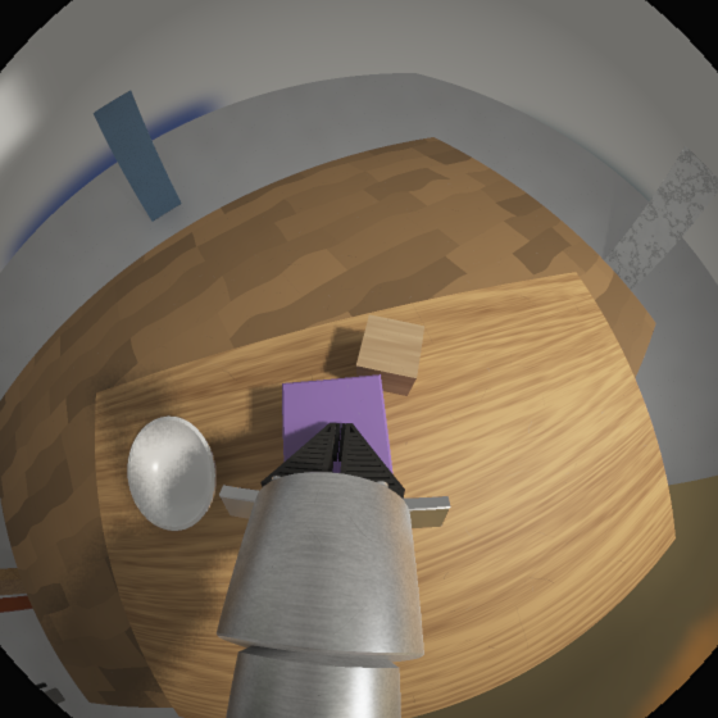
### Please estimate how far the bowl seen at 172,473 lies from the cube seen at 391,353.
203 millimetres

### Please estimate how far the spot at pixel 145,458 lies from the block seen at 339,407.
177 millimetres

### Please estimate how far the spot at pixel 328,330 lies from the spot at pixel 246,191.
1673 millimetres

